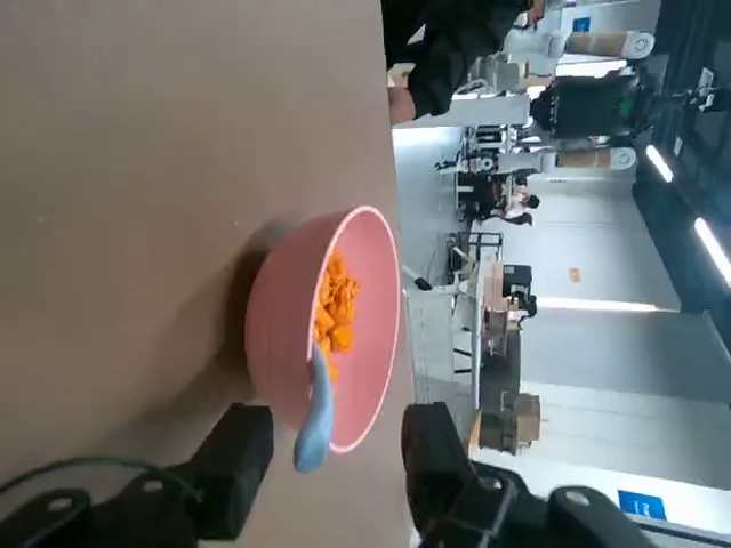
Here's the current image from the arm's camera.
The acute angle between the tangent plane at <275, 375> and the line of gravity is 18 deg.
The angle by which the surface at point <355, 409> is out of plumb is 16 deg.
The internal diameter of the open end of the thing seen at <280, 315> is 0.128 meters.
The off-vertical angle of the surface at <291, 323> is 19 deg.
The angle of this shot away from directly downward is 71 deg.
